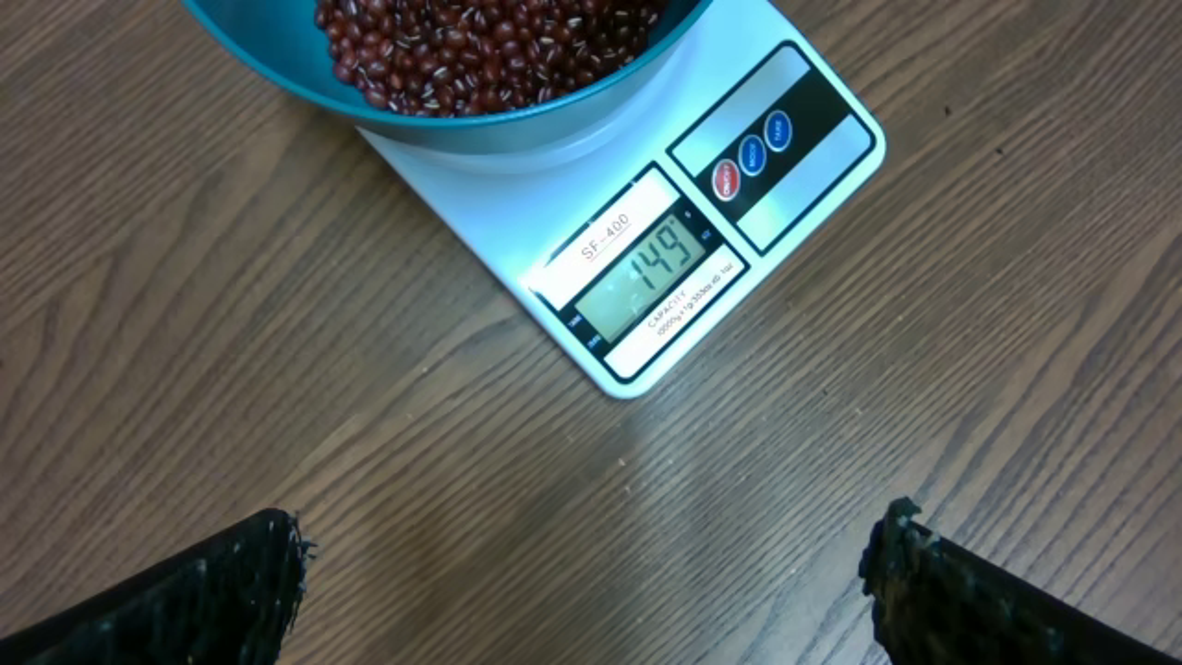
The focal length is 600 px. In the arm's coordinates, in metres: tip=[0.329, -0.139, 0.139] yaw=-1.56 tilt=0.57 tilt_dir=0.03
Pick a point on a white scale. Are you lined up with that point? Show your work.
White scale: pixel (630, 224)
Where the gripper would land: (593, 460)
Gap right in the picture: about 0.013 m
Gap up in the picture: about 0.091 m
Picture right, in the arm's axes = (cos(yaw), sin(yaw)) = (cos(-1.56), sin(-1.56)) = (0.011, -1.000)
Picture up, in the arm's axes = (-sin(yaw), cos(yaw)) = (1.000, 0.011)
Move = gap right * picture right + gap up * picture up = 0.013 * (0.011, -1.000) + 0.091 * (1.000, 0.011) = (0.091, -0.012) m
Target = tip + move = (0.329, -0.139) + (0.091, -0.012) = (0.420, -0.151) m
Distance to move = sqrt(0.091^2 + (-0.012)^2) = 0.092 m
Lined up (within 0.02 m)? 0.092 >= 0.02, so no
